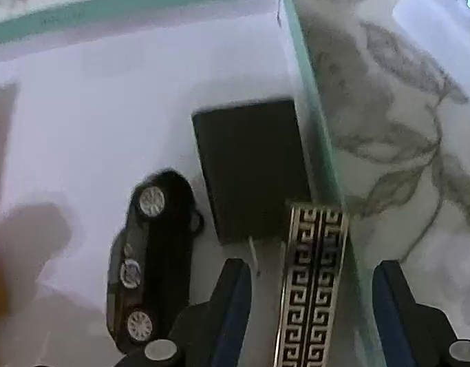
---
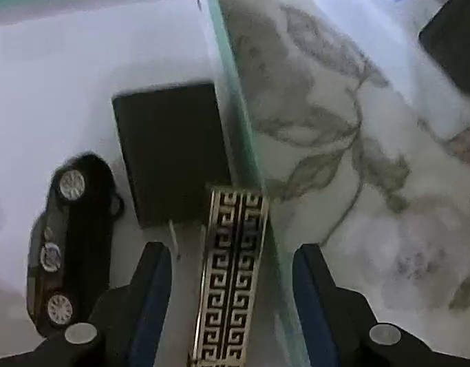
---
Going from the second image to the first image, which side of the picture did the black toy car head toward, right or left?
Right
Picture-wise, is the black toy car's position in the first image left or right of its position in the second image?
Right
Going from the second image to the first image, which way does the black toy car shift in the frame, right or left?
Right
